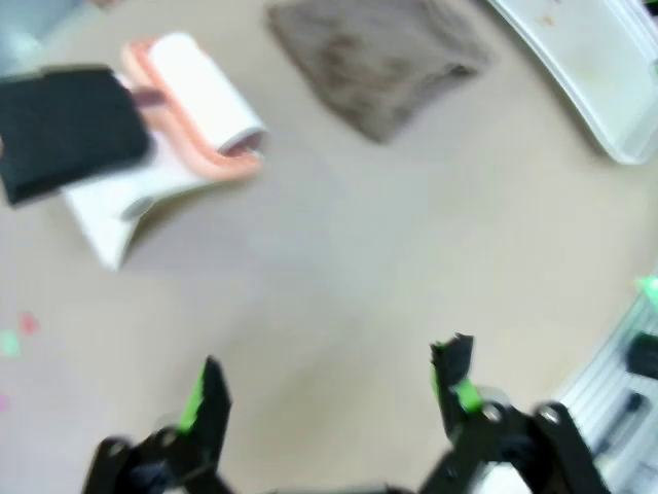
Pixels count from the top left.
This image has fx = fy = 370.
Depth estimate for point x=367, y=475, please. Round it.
30 cm
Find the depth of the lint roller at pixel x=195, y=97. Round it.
23 cm
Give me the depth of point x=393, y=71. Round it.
28 cm
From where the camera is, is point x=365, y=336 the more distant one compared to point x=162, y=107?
Yes
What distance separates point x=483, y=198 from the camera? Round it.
32 cm
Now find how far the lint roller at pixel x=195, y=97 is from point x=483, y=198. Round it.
26 cm
